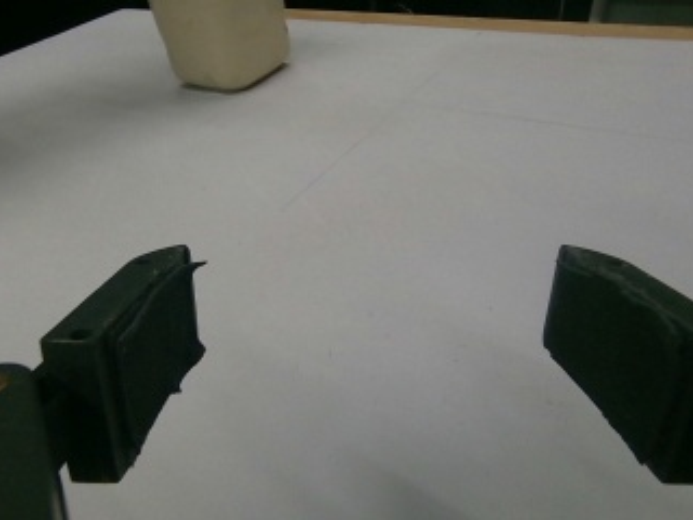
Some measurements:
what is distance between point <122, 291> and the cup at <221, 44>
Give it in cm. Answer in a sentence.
The direct distance between point <122, 291> and the cup at <221, 44> works out to 30.7 centimetres.
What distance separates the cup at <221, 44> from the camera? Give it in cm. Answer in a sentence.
The cup at <221, 44> sits 33.4 centimetres from the camera.
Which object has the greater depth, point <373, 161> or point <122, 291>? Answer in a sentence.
Of point <373, 161> and point <122, 291>, the more distant from the viewpoint is point <373, 161>.
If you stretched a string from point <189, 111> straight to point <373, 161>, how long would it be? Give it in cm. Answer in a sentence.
The Euclidean distance from point <189, 111> to point <373, 161> measures 16.5 centimetres.
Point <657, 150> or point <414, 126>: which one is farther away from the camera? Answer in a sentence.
Given point <657, 150> and point <414, 126>, the farther one from the lens is point <414, 126>.
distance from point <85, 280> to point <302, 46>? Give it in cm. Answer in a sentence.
The real-world distance between point <85, 280> and point <302, 46> is approximately 30.8 centimetres.
